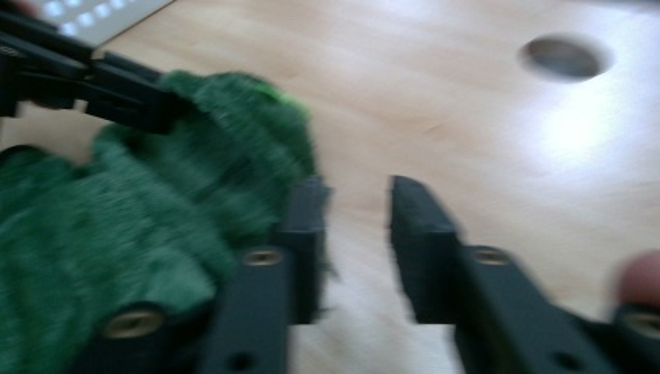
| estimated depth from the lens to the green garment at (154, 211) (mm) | 153 |
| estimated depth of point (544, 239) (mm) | 145 |
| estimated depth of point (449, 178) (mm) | 167 |
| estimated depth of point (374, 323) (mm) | 133 |
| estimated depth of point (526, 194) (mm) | 158 |
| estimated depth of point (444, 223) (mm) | 76 |
